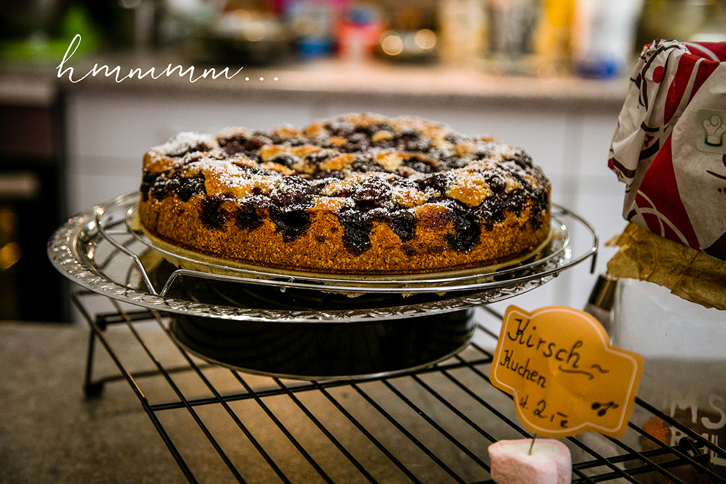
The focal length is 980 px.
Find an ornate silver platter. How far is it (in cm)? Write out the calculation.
Pixel: (287, 292)
Edge pixels: (52, 262), (592, 266)
Size in pixels = √((592 - 52)² + (266 - 262)²) = 540 px
True size ≈ 32.5 cm
Depth = focal length · true size / size in pixels = 980 · 32.5 / 540 = 59.0 cm
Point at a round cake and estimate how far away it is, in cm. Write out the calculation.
Pixel: (348, 198)
Edge pixels: (141, 192), (548, 201)
Size in pixels = √((548 - 141)² + (201 - 192)²) = 407 px
True size ≈ 26.0 cm
Depth = focal length · true size / size in pixels = 980 · 26.0 / 407 = 62.6 cm
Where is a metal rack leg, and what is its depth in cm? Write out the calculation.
Pixel: (88, 382)
Edge pixels: (91, 328), (92, 396)
Size in pixels = √((92 - 91)² + (396 - 328)²) = 68 px
True size ≈ 4.7 cm
Depth = focal length · true size / size in pixels = 980 · 4.7 / 68 = 67.7 cm
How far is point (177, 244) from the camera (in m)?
0.63
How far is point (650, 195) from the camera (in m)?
0.55
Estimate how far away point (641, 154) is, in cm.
56.7
